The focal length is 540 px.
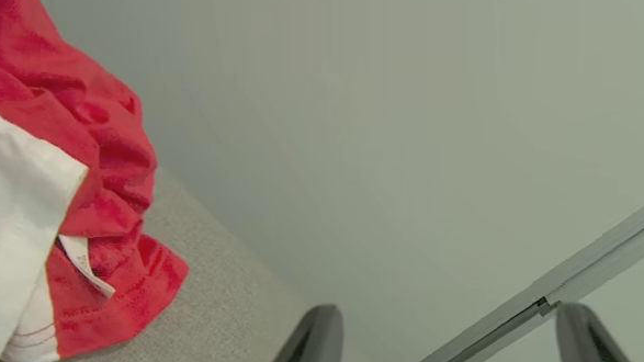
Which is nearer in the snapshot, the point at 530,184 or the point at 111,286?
the point at 111,286

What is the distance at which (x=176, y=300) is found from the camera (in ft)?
1.075

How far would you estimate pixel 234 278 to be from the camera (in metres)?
0.400

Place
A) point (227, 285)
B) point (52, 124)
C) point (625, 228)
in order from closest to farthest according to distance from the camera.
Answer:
point (52, 124) → point (227, 285) → point (625, 228)

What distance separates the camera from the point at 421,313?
73.5cm

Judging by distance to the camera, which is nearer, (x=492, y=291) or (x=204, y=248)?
(x=204, y=248)

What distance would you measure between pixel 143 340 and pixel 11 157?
0.110m

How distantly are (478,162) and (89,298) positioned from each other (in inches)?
20.07

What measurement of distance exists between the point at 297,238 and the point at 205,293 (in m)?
0.373

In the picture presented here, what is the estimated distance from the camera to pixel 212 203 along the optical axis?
728 millimetres

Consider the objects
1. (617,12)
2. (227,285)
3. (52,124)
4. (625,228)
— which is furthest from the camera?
(625,228)

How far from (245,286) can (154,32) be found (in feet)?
1.249

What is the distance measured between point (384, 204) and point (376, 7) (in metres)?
0.227

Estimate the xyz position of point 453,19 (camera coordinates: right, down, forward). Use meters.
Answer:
(0.147, -0.182, 0.626)

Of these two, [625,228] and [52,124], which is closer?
[52,124]

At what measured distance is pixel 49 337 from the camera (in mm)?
235

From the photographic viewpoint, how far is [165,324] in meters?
0.305

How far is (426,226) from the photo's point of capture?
697 mm

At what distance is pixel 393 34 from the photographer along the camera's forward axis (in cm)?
64.0

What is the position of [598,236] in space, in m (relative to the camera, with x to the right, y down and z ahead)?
(0.366, 0.067, 0.666)

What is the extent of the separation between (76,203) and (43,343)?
0.188 feet

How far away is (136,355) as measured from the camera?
0.898 feet

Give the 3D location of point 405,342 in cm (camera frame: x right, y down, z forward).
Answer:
(11.4, 23.1, 75.2)
